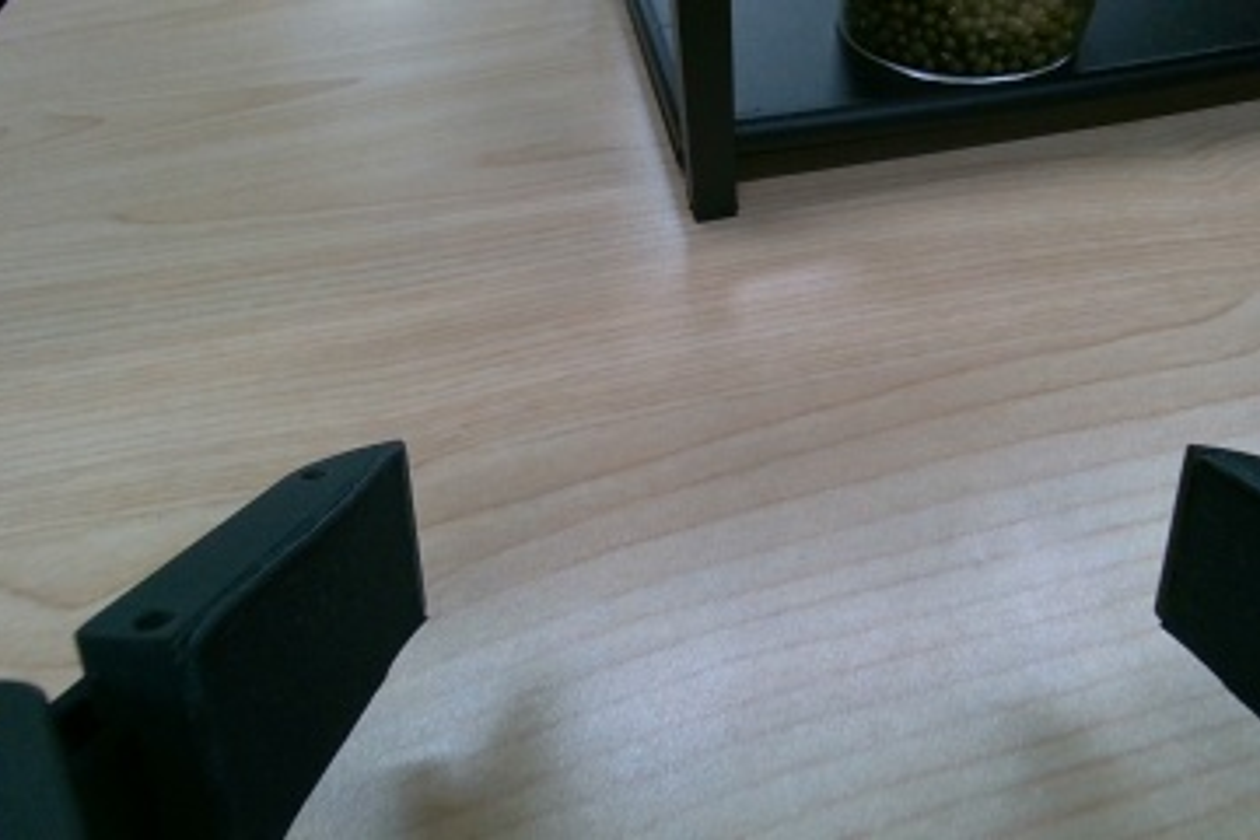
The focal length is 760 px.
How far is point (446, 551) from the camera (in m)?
0.127
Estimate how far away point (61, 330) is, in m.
0.164
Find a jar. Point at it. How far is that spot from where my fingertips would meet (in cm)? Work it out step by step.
Where the fingertips would meet: at (782, 470), depth ≈ 11.4 cm
Jar: at (971, 43), depth ≈ 17.8 cm
Forward = object depth - fingertip depth = 17.8 - 11.4 = 6.4 cm
Right of the fingertips ≈ 5.0 cm
Down from the fingertips ≈ -9.6 cm
Straight-line distance = √(forward² + right² + down²) = √(6.4² + 5.0² + (-9.6)²) = 12.6 cm
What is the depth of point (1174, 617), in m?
0.087
